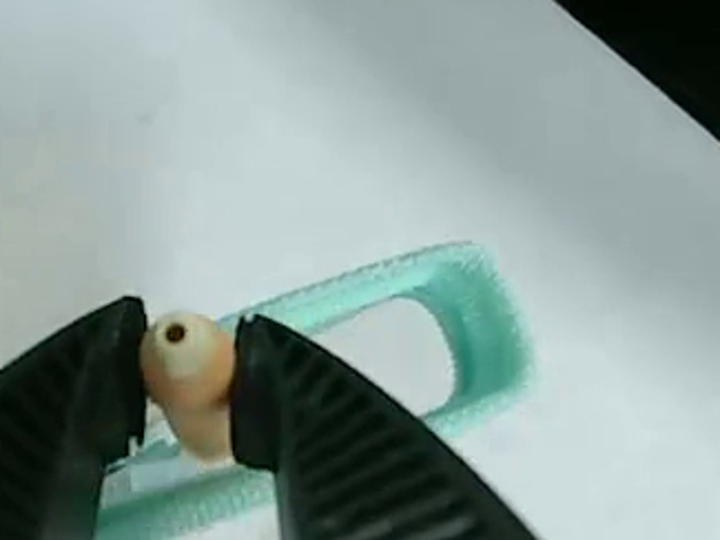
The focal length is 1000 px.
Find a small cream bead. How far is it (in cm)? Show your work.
Location: (180, 377)
Endpoints: (147, 388), (229, 388)
Span in pixels = 229 − 147 = 82 px
Real span ≈ 1.1 cm
Depth = focal length × real span / span in pixels = 1000 × 1.1 / 82 = 13.4 cm
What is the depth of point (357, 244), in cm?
39.4
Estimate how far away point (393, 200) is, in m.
0.405
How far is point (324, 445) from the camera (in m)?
0.106
